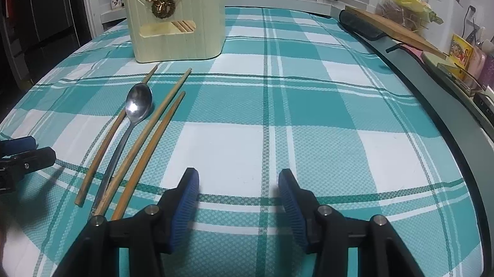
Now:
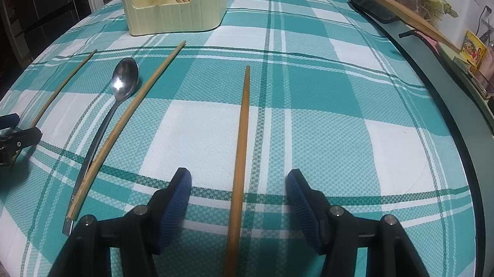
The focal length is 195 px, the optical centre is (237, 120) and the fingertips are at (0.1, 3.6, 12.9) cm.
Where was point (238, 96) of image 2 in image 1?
[244, 117]
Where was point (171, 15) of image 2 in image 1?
[176, 44]
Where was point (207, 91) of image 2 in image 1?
[217, 113]
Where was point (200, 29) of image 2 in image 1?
[203, 57]
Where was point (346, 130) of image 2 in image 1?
[341, 140]
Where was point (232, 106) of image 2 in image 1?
[240, 125]
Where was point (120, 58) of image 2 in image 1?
[130, 83]
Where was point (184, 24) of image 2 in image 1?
[188, 52]
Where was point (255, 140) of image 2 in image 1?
[263, 153]
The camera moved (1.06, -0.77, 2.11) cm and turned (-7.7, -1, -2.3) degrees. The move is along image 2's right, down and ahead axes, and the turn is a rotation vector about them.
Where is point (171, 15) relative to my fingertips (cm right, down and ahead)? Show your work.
Match in image 1: (176, 44)
Lens distortion: too large to triangulate
Depth by eye ≈ 24.3 cm
Right of the camera ≈ -9.6 cm
Down from the camera ≈ -15.3 cm
From the fingertips = (right, down, depth) − fingertips = (-9.6, -15.3, 24.3) − (0.1, 3.6, 12.9) = (-9.7, -18.9, 11.4) cm
Between the fingers? no
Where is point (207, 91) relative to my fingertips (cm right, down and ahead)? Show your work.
Match in image 1: (217, 113)
Lens distortion: small
Corrected for the turn = (217, 113) rotated by (7.7, 1, 2.3) degrees = (221, 86)
Disparity in x = 221 − 207 = 14 px
Pixels from centre = 221 − 237 = -16 px
Depth = (focal length × move right − pixels from centre × move ahead) ÷ disparity = (195 × 1.06 − (-16) × 2.11) ÷ 14 = (206.7 − (-33.76)) ÷ 14 = 240.46 ÷ 14 = 17.2 cm
Right of the camera = (x − centre x) × depth ÷ focal length = (207 − 237) × 17.2 ÷ 195 = -2.6 cm
Down from the camera = (y − centre y) × depth ÷ focal length = (91 − 120) × 17.2 ÷ 195 = -2.6 cm
From the fingertips = (right, down, depth) − fingertips = (-2.6, -2.6, 17.2) − (0.1, 3.6, 12.9) = (-2.7, -6.2, 4.3) cm
Between the fingers? no
